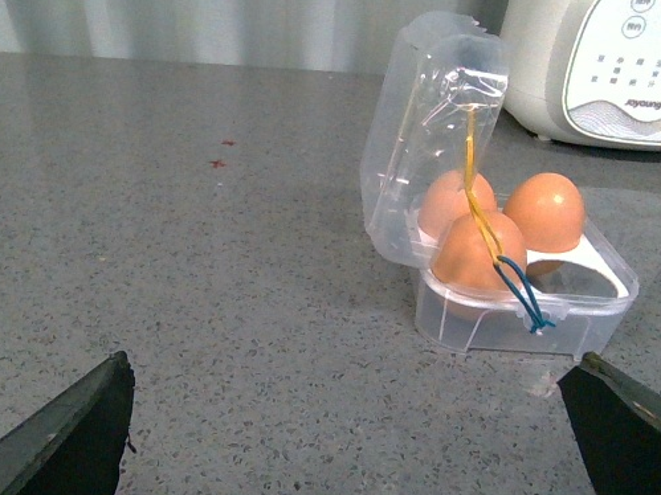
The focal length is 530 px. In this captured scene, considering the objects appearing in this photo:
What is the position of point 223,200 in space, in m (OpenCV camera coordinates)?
(-0.075, -0.033, 0.368)

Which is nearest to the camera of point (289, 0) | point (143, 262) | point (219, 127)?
point (143, 262)

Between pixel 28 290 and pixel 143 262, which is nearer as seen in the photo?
pixel 28 290

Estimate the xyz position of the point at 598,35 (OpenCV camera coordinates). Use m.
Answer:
(0.214, -0.170, 0.437)

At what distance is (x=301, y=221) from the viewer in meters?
0.349

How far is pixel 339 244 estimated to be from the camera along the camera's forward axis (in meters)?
0.327

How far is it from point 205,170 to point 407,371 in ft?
0.811

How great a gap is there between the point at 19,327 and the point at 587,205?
0.389m

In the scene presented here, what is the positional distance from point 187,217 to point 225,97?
293 millimetres

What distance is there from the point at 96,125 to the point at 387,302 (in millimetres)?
350

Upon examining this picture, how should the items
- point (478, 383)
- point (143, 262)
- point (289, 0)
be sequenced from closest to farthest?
point (478, 383) → point (143, 262) → point (289, 0)

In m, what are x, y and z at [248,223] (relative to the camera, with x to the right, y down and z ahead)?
(-0.054, -0.016, 0.342)

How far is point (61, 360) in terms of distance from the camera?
224mm

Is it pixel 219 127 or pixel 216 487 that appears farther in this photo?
pixel 219 127

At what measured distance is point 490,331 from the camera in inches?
9.70

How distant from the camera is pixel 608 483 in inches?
3.55

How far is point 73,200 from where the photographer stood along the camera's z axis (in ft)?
1.151

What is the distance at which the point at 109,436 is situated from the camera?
86mm

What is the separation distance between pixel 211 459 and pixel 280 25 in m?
0.627

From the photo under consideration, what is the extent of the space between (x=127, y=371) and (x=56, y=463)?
2.7 cm

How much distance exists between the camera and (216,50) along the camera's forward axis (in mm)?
709

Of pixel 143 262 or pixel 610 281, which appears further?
pixel 143 262

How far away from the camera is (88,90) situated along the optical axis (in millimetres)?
580
